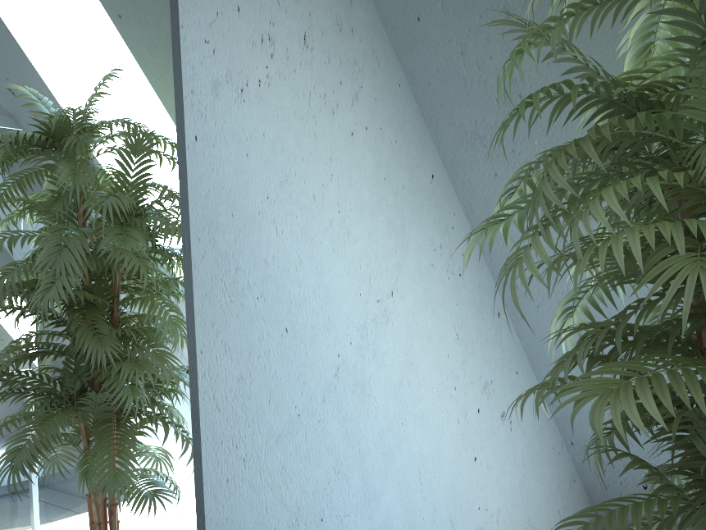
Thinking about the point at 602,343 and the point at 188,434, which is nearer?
the point at 602,343

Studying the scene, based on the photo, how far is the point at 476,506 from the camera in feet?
8.23

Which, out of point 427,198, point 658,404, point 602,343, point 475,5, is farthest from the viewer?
point 427,198

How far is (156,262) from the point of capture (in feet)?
5.21

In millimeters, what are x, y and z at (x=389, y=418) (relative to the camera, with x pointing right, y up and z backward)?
(110, -457, -2164)

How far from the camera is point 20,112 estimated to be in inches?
54.2

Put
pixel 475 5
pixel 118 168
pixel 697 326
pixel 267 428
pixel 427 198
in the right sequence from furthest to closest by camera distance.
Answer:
pixel 427 198 → pixel 475 5 → pixel 267 428 → pixel 118 168 → pixel 697 326

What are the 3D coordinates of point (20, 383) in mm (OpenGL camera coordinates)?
(-623, -222, -1342)

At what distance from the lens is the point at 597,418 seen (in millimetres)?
961

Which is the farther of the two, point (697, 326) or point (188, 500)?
point (188, 500)

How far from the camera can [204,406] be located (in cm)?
164

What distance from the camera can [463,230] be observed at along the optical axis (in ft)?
8.34

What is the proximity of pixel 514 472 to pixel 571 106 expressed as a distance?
1376 millimetres

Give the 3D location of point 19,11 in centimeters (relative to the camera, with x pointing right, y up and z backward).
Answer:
(-64, 48, -139)

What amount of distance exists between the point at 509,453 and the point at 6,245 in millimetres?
1975

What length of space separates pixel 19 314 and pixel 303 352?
0.75m

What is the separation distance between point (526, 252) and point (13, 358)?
3.09 ft

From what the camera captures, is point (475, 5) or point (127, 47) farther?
point (475, 5)

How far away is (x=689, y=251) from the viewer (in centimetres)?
120

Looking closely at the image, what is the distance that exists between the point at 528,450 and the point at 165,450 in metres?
1.68

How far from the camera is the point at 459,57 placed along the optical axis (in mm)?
2190

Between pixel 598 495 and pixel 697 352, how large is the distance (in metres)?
2.13

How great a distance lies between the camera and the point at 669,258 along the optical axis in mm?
999
